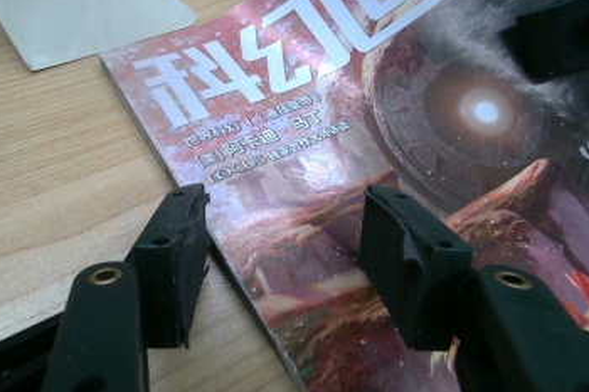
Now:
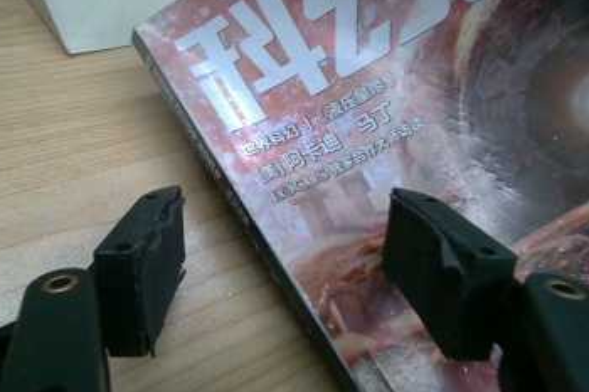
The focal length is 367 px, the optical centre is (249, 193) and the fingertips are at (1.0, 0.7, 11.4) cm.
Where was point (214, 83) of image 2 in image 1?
[165, 90]
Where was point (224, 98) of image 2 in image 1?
[173, 101]
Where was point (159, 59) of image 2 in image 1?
[117, 77]
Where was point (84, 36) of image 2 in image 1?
[47, 51]
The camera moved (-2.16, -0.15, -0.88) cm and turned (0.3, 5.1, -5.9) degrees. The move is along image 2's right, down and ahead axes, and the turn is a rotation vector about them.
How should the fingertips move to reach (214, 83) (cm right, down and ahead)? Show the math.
Match in image 1: (165, 90)
Lens distortion: small
Without the rotation = (165, 90) rotated by (-0.3, -5.1, 5.9) degrees = (141, 80)
Disparity in x = 141 − 214 = -73 px
Pixels from centre = 141 − 249 = -108 px
Depth = (focal length × move right − pixels from centre × move ahead) ÷ disparity = (367 × (-2.16) − (-108) × (-0.88)) ÷ (-73) = (-792.72 − 95.04) ÷ (-73) = -887.76 ÷ (-73) = 12.2 cm
Right of the camera = (x − centre x) × depth ÷ focal length = (214 − 249) × 12.2 ÷ 367 = -1.2 cm
Down from the camera = (y − centre y) × depth ÷ focal length = (83 − 193) × 12.2 ÷ 367 = -3.7 cm
Offset = (right, down, depth) − fingertips = (-1.2, -3.7, 12.2) − (1.0, 0.7, 11.4) = (-2.2, -4.4, 0.8) cm
Would the fingertips close on that exact spot? no
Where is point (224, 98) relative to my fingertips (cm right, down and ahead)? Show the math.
Match in image 1: (173, 101)
Lens distortion: small
Without the rotation = (173, 101) rotated by (-0.3, -5.1, 5.9) degrees = (148, 92)
Disparity in x = 148 − 224 = -76 px
Pixels from centre = 148 − 249 = -101 px
Depth = (focal length × move right − pixels from centre × move ahead) ÷ disparity = (367 × (-2.16) − (-101) × (-0.88)) ÷ (-76) = (-792.72 − 88.88) ÷ (-76) = -881.6 ÷ (-76) = 11.6 cm
Right of the camera = (x − centre x) × depth ÷ focal length = (224 − 249) × 11.6 ÷ 367 = -0.8 cm
Down from the camera = (y − centre y) × depth ÷ focal length = (98 − 193) × 11.6 ÷ 367 = -3.0 cm
Offset = (right, down, depth) − fingertips = (-0.8, -3.0, 11.6) − (1.0, 0.7, 11.4) = (-1.8, -3.7, 0.2) cm
Would the fingertips close on that exact spot? no
